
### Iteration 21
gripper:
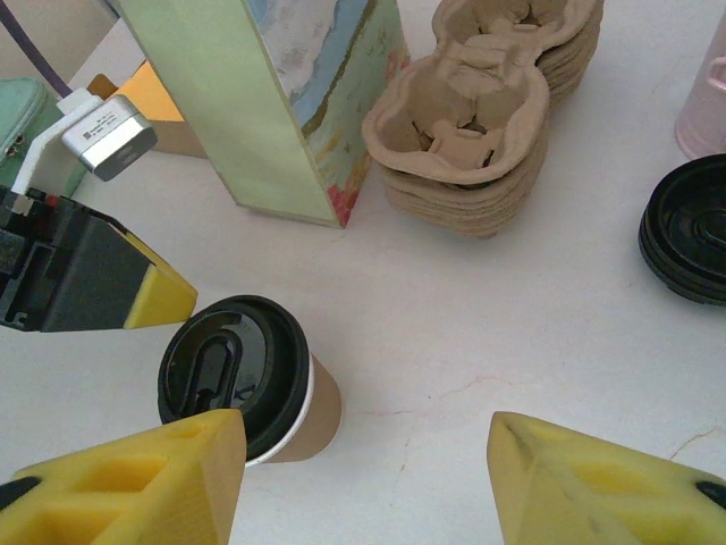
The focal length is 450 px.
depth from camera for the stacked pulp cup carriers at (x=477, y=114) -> 31.2 centimetres
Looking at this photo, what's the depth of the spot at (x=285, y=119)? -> 27.4 centimetres
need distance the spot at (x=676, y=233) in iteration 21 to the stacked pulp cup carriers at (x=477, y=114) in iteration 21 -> 14.8 centimetres

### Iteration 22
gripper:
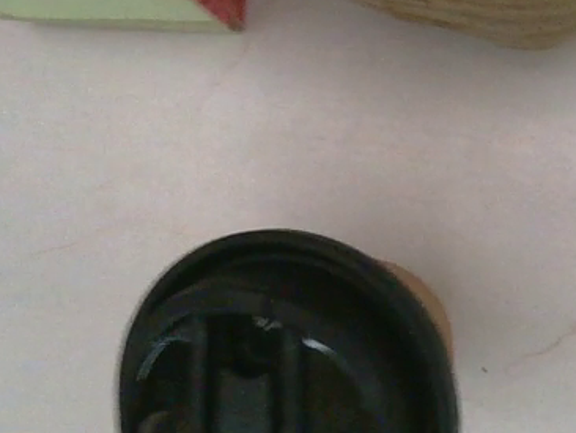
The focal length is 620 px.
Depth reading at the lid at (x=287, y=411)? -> 13.2 centimetres
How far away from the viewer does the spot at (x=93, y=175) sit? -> 28.2 centimetres
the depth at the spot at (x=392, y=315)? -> 13.5 centimetres

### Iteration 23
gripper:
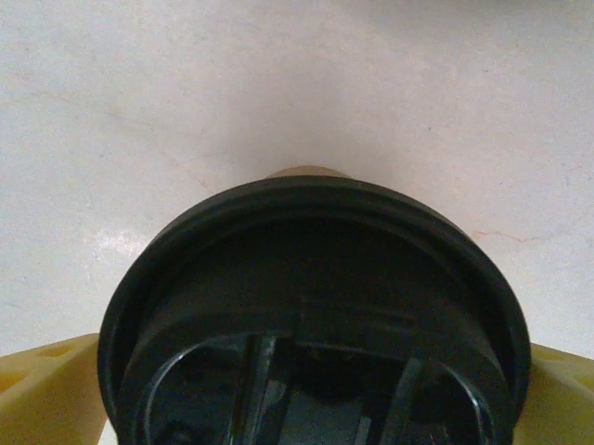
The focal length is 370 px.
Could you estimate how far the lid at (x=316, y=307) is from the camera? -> 5.2 centimetres
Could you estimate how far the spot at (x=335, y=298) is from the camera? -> 5.4 centimetres
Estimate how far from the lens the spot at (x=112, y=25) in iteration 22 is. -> 27.1 centimetres

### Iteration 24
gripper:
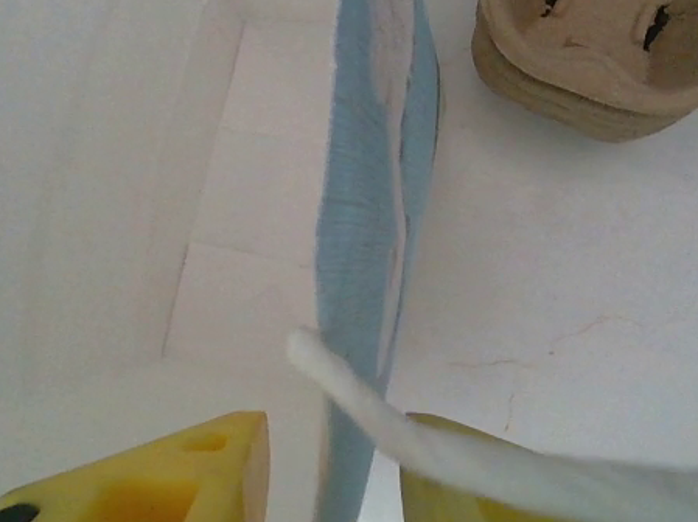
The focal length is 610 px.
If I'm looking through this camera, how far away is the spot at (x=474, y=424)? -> 33.9 centimetres
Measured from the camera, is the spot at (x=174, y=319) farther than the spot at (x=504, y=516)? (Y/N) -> Y
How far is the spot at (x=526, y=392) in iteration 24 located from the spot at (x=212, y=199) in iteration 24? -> 20.9 centimetres

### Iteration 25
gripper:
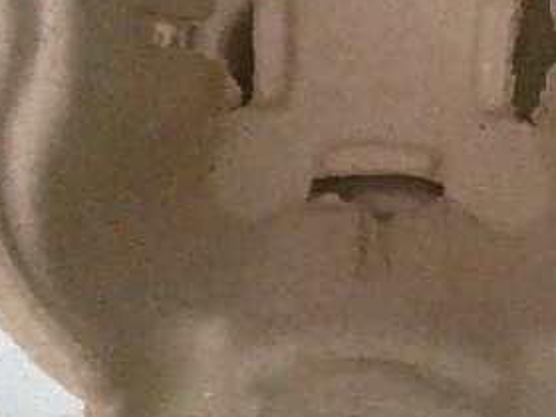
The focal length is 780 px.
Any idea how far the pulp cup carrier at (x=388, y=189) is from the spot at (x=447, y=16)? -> 2.9 centimetres
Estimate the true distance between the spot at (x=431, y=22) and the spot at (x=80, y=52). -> 5.7 centimetres
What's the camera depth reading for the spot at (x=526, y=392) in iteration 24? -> 33.5 centimetres
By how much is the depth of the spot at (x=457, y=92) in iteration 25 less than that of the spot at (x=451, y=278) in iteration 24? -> 21.4 centimetres

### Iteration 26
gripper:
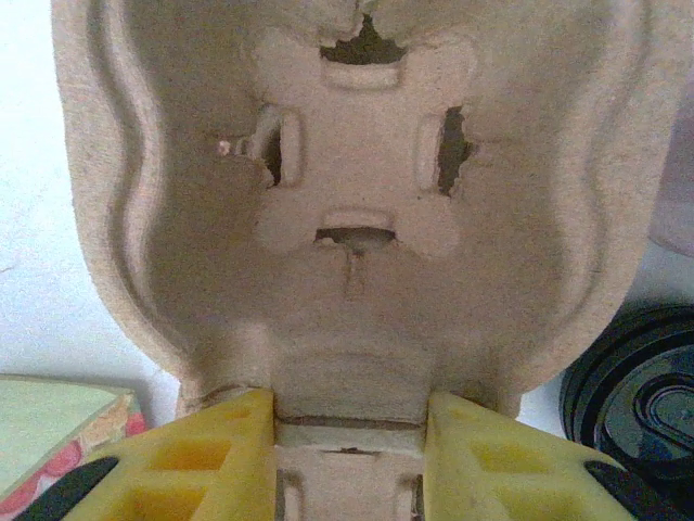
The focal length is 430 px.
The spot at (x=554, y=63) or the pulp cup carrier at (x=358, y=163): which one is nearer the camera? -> The spot at (x=554, y=63)
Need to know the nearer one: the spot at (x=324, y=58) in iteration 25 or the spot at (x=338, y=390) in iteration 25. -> The spot at (x=338, y=390) in iteration 25
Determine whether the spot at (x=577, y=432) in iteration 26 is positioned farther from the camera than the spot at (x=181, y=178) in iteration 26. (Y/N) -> Y
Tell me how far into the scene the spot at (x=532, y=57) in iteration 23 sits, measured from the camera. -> 13.6 centimetres
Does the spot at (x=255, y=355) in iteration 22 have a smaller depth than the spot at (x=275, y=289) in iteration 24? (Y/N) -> Y
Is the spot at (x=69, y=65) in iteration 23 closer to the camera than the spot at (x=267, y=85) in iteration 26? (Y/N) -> N
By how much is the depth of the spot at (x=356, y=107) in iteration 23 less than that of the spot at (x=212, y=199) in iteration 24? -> 22.1 centimetres
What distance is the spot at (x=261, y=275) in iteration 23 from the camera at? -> 5.8 centimetres
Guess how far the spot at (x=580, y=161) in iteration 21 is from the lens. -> 34.6 centimetres
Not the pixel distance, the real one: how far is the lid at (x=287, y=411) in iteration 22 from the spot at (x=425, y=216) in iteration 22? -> 11.3 centimetres
